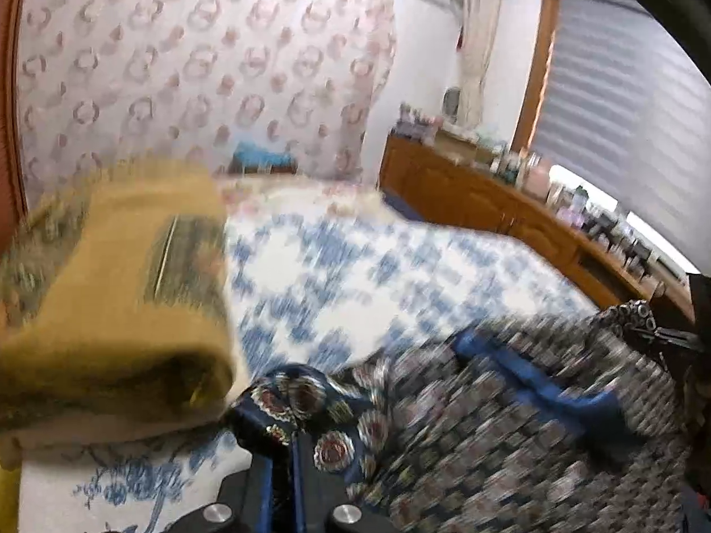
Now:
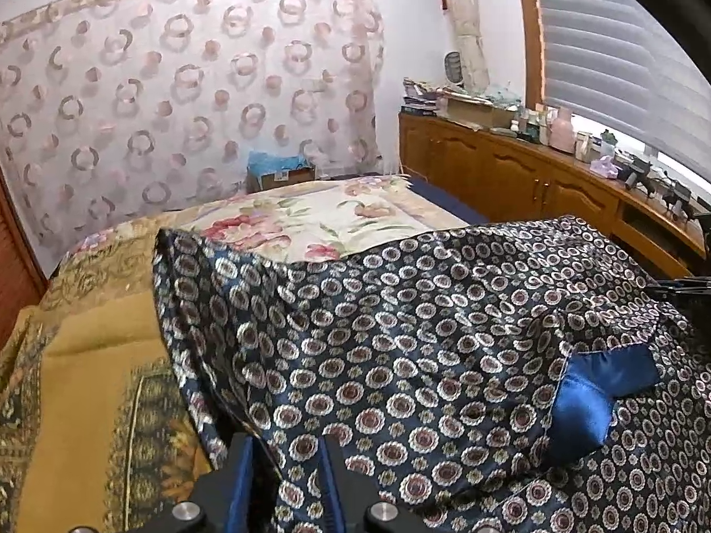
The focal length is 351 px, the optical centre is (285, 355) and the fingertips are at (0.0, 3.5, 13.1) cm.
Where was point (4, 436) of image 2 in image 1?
[43, 246]
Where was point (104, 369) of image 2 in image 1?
[142, 215]
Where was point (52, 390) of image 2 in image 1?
[96, 221]
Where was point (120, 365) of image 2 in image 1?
[156, 214]
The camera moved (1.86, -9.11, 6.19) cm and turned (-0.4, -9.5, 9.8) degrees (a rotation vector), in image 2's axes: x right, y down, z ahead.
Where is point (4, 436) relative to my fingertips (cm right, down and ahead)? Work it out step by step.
Match in image 1: (43, 246)
Lens distortion: too large to triangulate
Depth by eye ≈ 14.0 cm
Right of the camera ≈ -15.2 cm
Down from the camera ≈ 4.4 cm
Offset = (right, down, depth) - fingertips = (-15.2, 4.4, 14.0) - (0.0, 3.5, 13.1) = (-15.2, 0.9, 0.9) cm
Between the fingers? no
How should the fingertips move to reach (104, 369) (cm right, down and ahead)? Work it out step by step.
Match in image 1: (142, 215)
Lens distortion: too large to triangulate
Depth by eye ≈ 16.0 cm
Right of the camera ≈ -9.2 cm
Down from the camera ≈ 0.7 cm
Offset = (right, down, depth) - fingertips = (-9.2, 0.7, 16.0) - (0.0, 3.5, 13.1) = (-9.2, -2.8, 2.9) cm
Between the fingers? no
